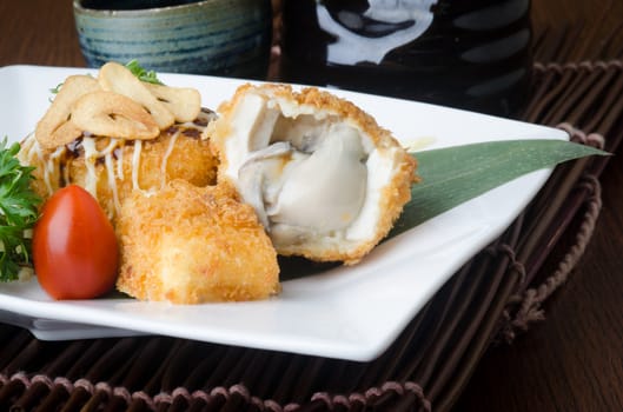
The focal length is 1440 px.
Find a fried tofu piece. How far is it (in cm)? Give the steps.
Location: (194, 246)
Opposite edges: (117, 232), (277, 264)
Size in pixels = sqrt((277 - 117)^2 + (264 - 232)^2) = 163 px
Physical size ≈ 4.1 cm
Distance from the camera = focal length * physical size / size in pixels = 1440 * 4.1 / 163 = 36.2 cm
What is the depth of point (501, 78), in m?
0.49
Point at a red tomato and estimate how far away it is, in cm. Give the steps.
Location: (74, 246)
Opposite edges: (67, 186), (80, 298)
Size in pixels = sqrt((80 - 67)^2 + (298 - 186)^2) = 113 px
Physical size ≈ 2.8 cm
Distance from the camera = focal length * physical size / size in pixels = 1440 * 2.8 / 113 = 35.7 cm
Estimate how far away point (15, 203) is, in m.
0.37
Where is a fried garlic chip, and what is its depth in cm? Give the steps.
Location: (113, 117)
Opposite edges: (74, 106), (159, 130)
Size in pixels = sqrt((159 - 74)^2 + (130 - 106)^2) = 88 px
Physical size ≈ 2.4 cm
Distance from the camera = focal length * physical size / size in pixels = 1440 * 2.4 / 88 = 39.3 cm
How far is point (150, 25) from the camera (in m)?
0.50
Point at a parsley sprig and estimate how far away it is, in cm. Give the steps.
Location: (143, 73)
Opposite edges: (127, 62), (161, 84)
Size in pixels = sqrt((161 - 127)^2 + (84 - 62)^2) = 40 px
Physical size ≈ 1.2 cm
Distance from the camera = focal length * physical size / size in pixels = 1440 * 1.2 / 40 = 43.2 cm
